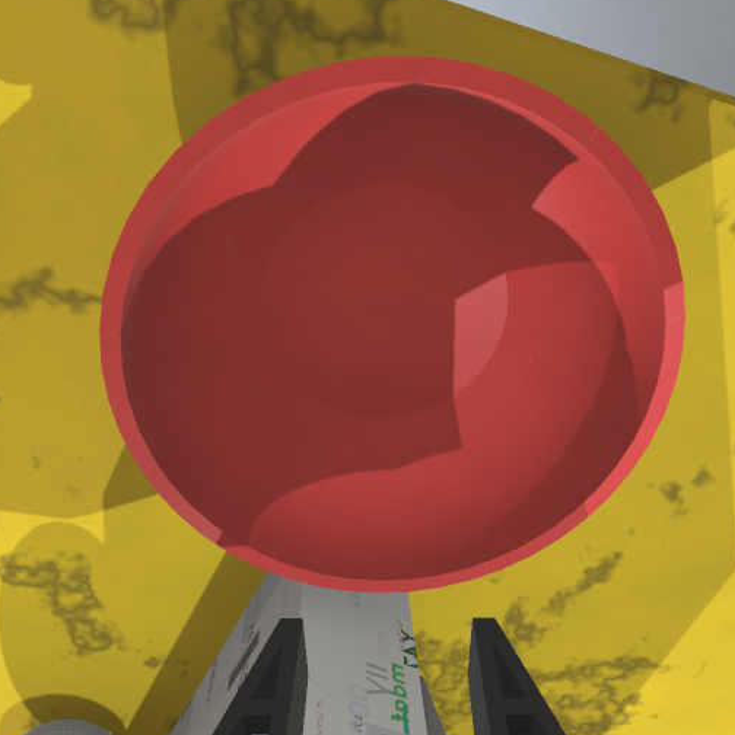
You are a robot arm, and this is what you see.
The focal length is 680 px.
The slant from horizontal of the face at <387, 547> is 78°.
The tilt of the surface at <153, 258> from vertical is 15°.
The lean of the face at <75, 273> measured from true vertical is 90°.
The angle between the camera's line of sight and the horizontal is 64°.
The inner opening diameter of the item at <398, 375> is 11.2 cm.
